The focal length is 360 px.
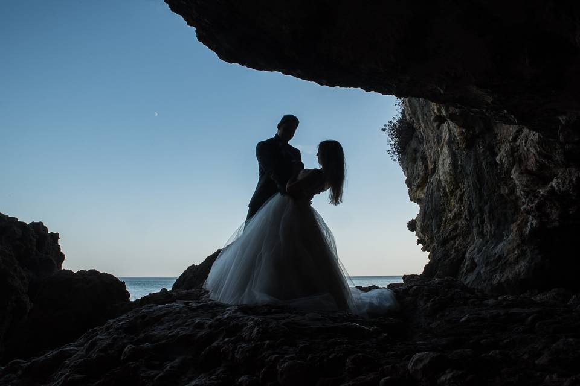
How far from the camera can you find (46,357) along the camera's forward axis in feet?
10.3

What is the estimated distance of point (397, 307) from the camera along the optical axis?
4.20 meters

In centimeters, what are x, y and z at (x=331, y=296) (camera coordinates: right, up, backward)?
(45, -113, -396)

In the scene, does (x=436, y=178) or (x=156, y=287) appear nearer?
(x=436, y=178)

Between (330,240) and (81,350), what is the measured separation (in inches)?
119

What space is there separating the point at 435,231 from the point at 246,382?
30.0 feet

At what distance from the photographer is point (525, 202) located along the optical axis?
628 cm

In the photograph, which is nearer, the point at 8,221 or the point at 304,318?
the point at 304,318

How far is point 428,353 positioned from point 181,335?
75.1 inches

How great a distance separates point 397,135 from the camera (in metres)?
13.2

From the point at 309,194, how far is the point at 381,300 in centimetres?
157

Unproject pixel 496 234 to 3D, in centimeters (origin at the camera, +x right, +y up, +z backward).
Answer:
(411, -82, -723)

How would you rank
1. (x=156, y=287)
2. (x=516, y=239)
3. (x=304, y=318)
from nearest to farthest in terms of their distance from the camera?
1. (x=304, y=318)
2. (x=516, y=239)
3. (x=156, y=287)

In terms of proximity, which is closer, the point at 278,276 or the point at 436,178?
the point at 278,276

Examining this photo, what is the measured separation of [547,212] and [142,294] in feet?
141

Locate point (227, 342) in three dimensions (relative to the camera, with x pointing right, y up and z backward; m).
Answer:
(-0.46, -1.10, -2.67)

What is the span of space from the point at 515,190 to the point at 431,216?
154 inches

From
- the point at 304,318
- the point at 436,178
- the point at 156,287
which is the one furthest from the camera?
the point at 156,287

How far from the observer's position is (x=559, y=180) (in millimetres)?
5324

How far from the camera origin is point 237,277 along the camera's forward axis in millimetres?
4250

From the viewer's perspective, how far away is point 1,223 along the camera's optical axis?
24.7 ft

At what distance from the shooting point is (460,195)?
29.0ft

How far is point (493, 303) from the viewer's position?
12.6 ft
